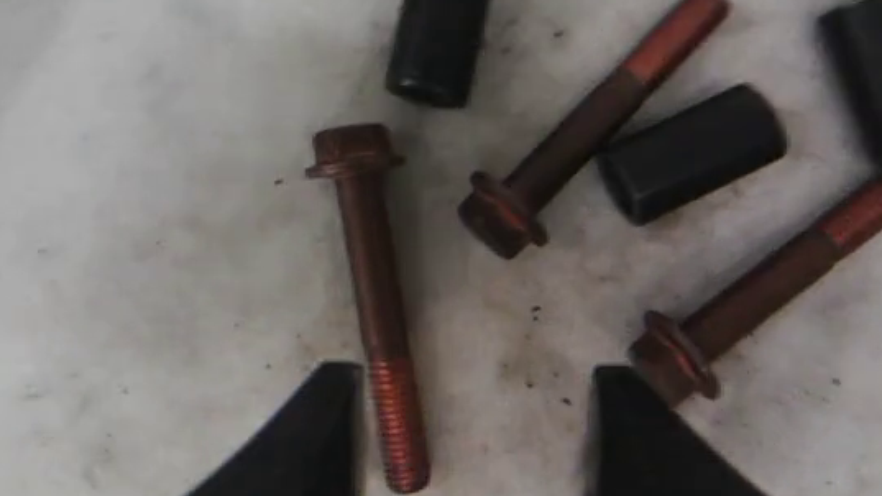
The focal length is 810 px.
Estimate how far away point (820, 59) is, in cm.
17.7
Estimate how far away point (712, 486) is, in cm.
8.2
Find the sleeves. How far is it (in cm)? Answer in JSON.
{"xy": [444, 15], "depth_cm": 16.0}
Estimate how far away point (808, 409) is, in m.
0.172
